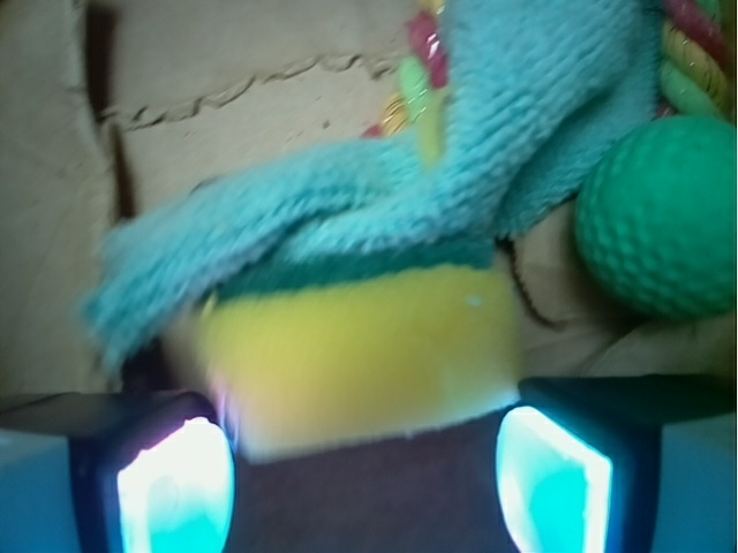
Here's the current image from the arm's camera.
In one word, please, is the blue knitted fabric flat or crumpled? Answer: Crumpled
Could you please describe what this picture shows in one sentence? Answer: A gripper with two brightly lit fingertips is at a yellow and green sponge, with a light blue knitted cloth, a textured green ball and a colourful twisted item lying on cardboard around it.
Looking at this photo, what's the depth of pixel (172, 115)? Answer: approx. 105 millimeters
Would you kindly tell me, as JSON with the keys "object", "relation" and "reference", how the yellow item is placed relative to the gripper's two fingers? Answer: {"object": "yellow sponge", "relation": "between", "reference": "gripper fingers"}
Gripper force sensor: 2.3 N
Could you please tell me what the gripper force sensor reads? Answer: The gripper force sensor reads 2.3 N.
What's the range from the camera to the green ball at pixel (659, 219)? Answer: approx. 61 millimeters
